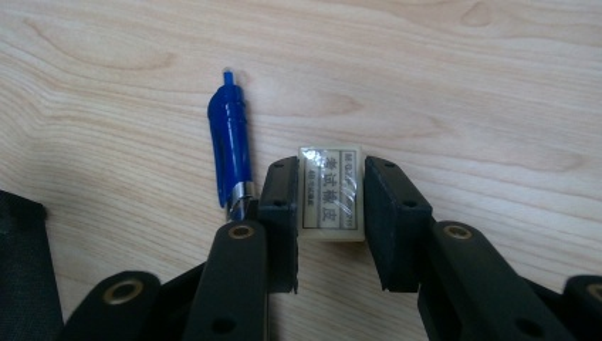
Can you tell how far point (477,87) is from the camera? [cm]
The camera is 12.6 cm from point (477,87).
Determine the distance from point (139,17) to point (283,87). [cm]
About 9.1 cm.
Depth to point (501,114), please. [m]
The depth is 0.121 m.
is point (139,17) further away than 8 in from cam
No.
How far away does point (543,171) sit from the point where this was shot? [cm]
Somewhere near 11.2 cm.
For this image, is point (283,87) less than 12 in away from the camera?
Yes.
